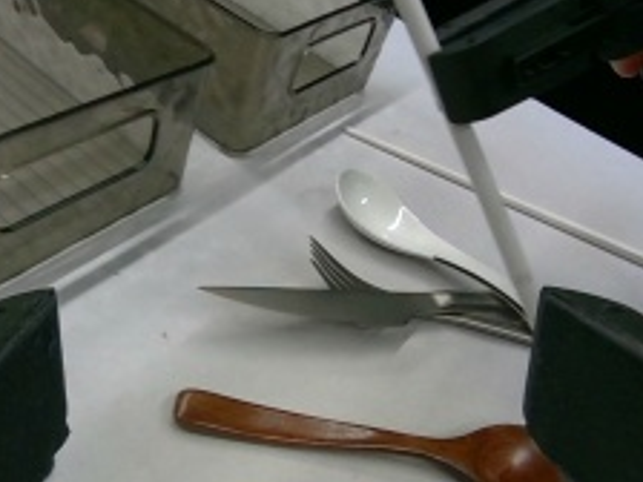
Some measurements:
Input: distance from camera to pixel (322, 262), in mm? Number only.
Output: 290
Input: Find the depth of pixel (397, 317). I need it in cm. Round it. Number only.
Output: 29
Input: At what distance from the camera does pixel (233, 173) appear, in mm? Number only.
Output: 347
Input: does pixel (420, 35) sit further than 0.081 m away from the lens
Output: Yes
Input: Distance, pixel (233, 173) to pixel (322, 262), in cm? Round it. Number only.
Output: 9
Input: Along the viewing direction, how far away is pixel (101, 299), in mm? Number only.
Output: 258
